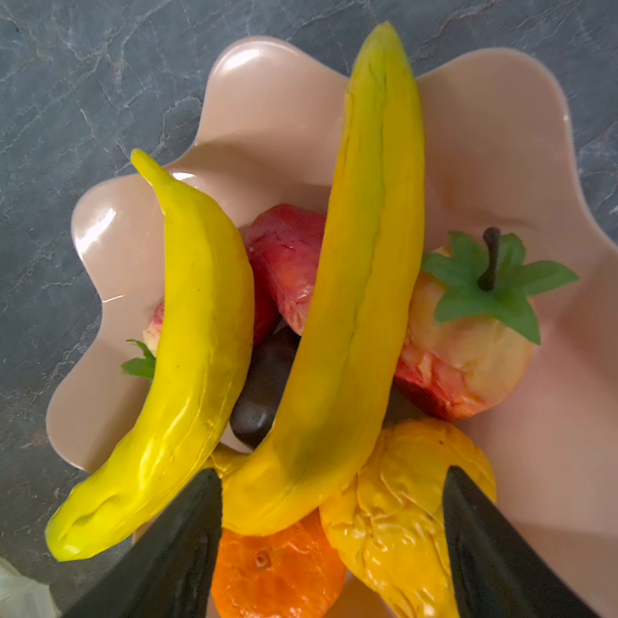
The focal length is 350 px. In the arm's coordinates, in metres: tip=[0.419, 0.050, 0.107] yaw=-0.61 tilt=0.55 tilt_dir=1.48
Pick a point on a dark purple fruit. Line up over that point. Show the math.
Dark purple fruit: at (263, 390)
Where the gripper would land: (349, 469)
Offset right in the image ≈ -0.045 m
Offset up in the image ≈ 0.015 m
Image right, in the arm's axes = (cos(yaw), sin(yaw)) = (cos(-0.61), sin(-0.61)) = (0.820, -0.573)
Image up, in the arm's axes = (-sin(yaw), cos(yaw)) = (0.573, 0.820)
Move = offset right × image right + offset up × image up = -0.045 × (0.820, -0.573) + 0.015 × (0.573, 0.820) = (-0.028, 0.038) m
Goal = tip + move = (0.419, 0.050) + (-0.028, 0.038) = (0.391, 0.088) m
Distance to move = √((-0.028)² + 0.038²) = 0.047 m
Lined up before moving (within 0.02 m)? 0.047 ≥ 0.02, so no
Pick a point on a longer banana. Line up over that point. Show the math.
Longer banana: at (359, 321)
Where the gripper would land: (349, 469)
Offset right in the image ≈ 0.005 m
Offset up in the image ≈ 0.045 m
Image right, in the arm's axes = (cos(yaw), sin(yaw)) = (cos(-0.61), sin(-0.61)) = (0.820, -0.573)
Image up, in the arm's axes = (-sin(yaw), cos(yaw)) = (0.573, 0.820)
Move = offset right × image right + offset up × image up = 0.005 × (0.820, -0.573) + 0.045 × (0.573, 0.820) = (0.030, 0.034) m
Goal = tip + move = (0.419, 0.050) + (0.030, 0.034) = (0.449, 0.084) m
Distance to move = √(0.030² + 0.034²) = 0.045 m
Lined up before moving (within 0.02 m)? 0.045 ≥ 0.02, so no
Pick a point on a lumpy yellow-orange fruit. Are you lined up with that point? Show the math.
Lumpy yellow-orange fruit: at (402, 509)
Where the gripper would land: (349, 469)
Offset right in the image ≈ 0.016 m
Offset up in the image ≈ -0.013 m
Image right, in the arm's axes = (cos(yaw), sin(yaw)) = (cos(-0.61), sin(-0.61)) = (0.820, -0.573)
Image up, in the arm's axes = (-sin(yaw), cos(yaw)) = (0.573, 0.820)
Move = offset right × image right + offset up × image up = 0.016 × (0.820, -0.573) + (-0.013) × (0.573, 0.820) = (0.006, -0.020) m
Goal = tip + move = (0.419, 0.050) + (0.006, -0.020) = (0.425, 0.030) m
Distance to move = √(0.006² + (-0.020)²) = 0.021 m
Lined up (within 0.02 m)? 0.021 ≥ 0.02, so no
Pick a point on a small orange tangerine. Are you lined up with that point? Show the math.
Small orange tangerine: at (273, 567)
Where the gripper would land: (349, 469)
Offset right in the image ≈ -0.036 m
Offset up in the image ≈ -0.048 m
Image right, in the arm's axes = (cos(yaw), sin(yaw)) = (cos(-0.61), sin(-0.61)) = (0.820, -0.573)
Image up, in the arm's axes = (-sin(yaw), cos(yaw)) = (0.573, 0.820)
Move = offset right × image right + offset up × image up = -0.036 × (0.820, -0.573) + (-0.048) × (0.573, 0.820) = (-0.057, -0.019) m
Goal = tip + move = (0.419, 0.050) + (-0.057, -0.019) = (0.362, 0.031) m
Distance to move = √((-0.057)² + (-0.019)²) = 0.060 m
Lined up (within 0.02 m)? 0.060 ≥ 0.02, so no
